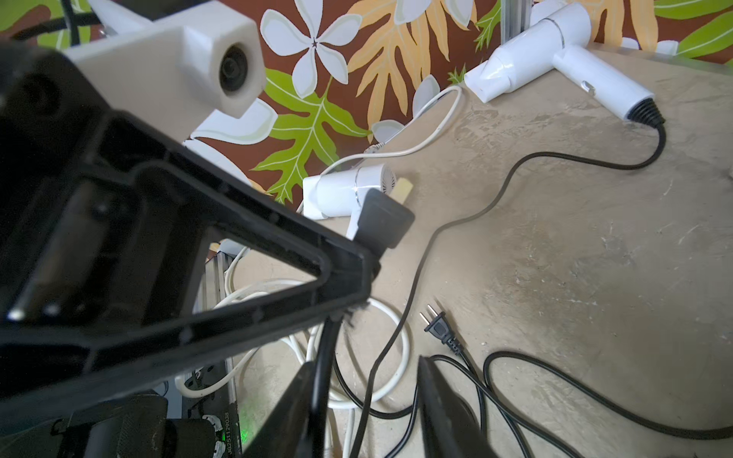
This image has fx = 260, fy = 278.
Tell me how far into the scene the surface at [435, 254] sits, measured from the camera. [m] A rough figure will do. 0.33
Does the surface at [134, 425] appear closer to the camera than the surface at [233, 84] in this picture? no
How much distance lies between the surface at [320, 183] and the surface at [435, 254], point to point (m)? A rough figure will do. 0.20
